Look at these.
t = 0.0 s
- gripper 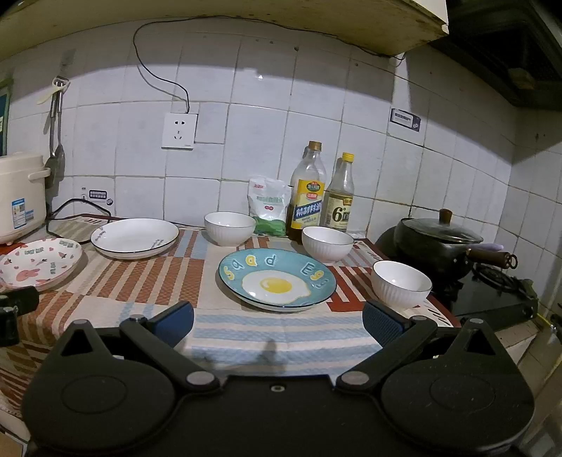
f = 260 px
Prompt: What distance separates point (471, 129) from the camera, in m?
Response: The depth of point (471, 129) is 0.710 metres.

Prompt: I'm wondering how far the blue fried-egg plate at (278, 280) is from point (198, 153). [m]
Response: In the real scene, point (198, 153) and the blue fried-egg plate at (278, 280) are separated by 0.395 metres, point to point.

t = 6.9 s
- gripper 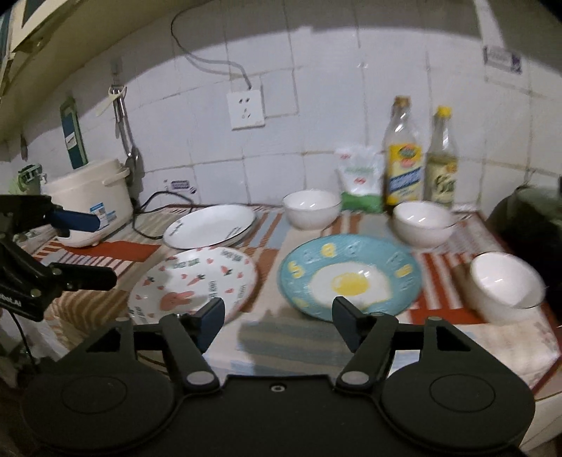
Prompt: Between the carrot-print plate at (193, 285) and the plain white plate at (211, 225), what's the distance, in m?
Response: Going straight from the carrot-print plate at (193, 285) to the plain white plate at (211, 225) covers 0.219 metres.

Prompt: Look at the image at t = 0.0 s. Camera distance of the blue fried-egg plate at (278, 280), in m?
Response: Measured from the camera, the blue fried-egg plate at (278, 280) is 0.466 metres away.

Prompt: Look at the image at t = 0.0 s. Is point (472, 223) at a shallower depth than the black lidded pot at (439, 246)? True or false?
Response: False.

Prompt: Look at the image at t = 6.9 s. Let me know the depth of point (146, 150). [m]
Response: From the lens, point (146, 150) is about 0.687 metres away.

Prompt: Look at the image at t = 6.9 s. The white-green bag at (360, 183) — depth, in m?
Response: Relative to the camera, the white-green bag at (360, 183) sits at a depth of 0.546 metres.

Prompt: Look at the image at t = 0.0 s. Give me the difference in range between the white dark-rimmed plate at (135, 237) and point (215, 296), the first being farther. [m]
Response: Taking point (215, 296) as the reference, the white dark-rimmed plate at (135, 237) is farther away by 0.140 metres.

